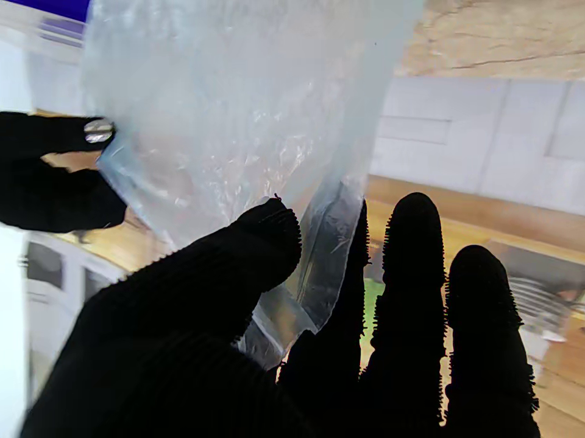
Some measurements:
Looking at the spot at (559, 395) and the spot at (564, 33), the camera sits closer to the spot at (564, 33).
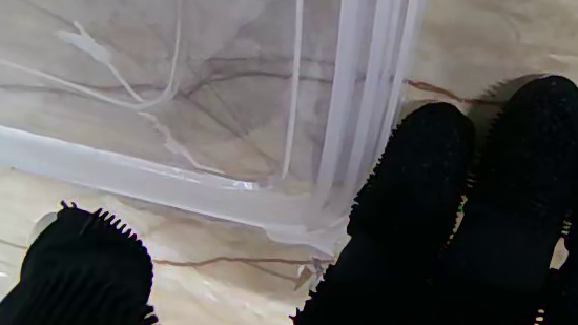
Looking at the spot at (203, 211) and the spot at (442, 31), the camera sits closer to the spot at (442, 31).
